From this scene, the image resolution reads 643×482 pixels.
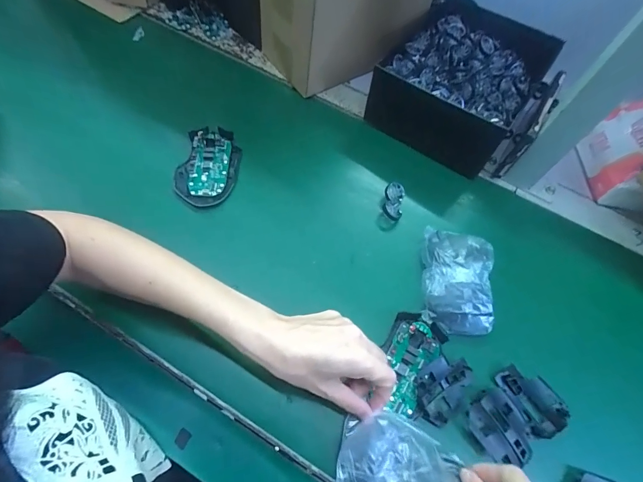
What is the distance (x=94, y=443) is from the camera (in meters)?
0.202

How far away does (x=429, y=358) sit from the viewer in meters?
0.342

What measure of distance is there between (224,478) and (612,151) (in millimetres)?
578

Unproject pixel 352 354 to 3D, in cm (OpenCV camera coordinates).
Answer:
(2.5, 9.2, 27.8)

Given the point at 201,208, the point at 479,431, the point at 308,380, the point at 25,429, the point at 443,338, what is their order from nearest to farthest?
the point at 25,429
the point at 308,380
the point at 479,431
the point at 443,338
the point at 201,208

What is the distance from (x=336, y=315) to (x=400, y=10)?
43.8cm

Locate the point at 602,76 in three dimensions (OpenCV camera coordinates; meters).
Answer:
(0.531, -0.310, 0.645)

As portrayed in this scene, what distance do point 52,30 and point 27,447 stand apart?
0.654m

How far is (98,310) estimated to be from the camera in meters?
0.353

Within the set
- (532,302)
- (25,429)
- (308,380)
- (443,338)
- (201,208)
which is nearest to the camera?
(25,429)

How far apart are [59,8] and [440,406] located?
82.9 cm

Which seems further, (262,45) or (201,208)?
(262,45)

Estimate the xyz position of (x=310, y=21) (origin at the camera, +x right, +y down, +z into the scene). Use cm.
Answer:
(-1.3, -27.1, 42.2)

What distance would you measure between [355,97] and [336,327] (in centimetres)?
36.9

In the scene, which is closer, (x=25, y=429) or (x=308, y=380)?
(x=25, y=429)

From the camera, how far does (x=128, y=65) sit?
55.0 centimetres

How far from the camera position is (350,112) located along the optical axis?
19.65 inches

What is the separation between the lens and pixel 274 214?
0.442 metres

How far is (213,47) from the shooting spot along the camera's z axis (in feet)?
1.802

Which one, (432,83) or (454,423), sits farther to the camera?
(432,83)

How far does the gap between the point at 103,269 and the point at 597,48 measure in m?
0.872

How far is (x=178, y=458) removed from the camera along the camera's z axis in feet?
0.968

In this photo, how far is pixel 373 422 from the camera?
0.293 m
